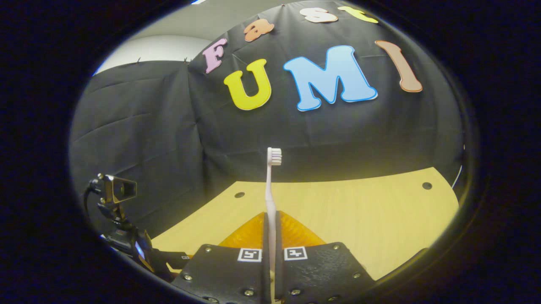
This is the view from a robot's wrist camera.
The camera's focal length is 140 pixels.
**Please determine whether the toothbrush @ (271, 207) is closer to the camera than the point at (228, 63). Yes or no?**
yes

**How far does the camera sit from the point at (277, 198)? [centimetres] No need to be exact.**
approximately 53 centimetres

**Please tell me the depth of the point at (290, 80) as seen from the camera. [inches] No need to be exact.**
approximately 21 inches

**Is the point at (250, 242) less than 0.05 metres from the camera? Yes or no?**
no

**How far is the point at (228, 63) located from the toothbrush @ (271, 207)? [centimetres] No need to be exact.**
approximately 96 centimetres

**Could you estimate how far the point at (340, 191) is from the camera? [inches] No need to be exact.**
approximately 18 inches

